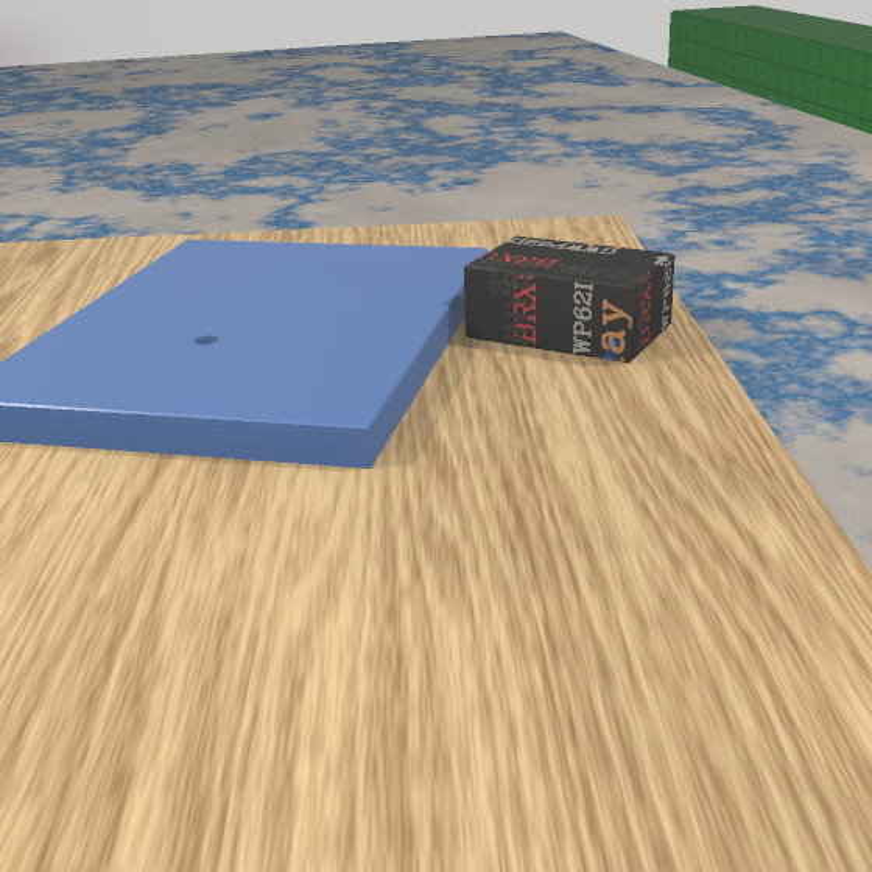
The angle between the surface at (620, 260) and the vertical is 90 deg.
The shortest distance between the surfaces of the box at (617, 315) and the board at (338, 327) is 0.5cm.
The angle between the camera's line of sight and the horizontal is 25 deg.
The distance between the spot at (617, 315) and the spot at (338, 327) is 8.5cm.
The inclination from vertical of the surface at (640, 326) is 0 deg.
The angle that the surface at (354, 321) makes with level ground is 0 deg.
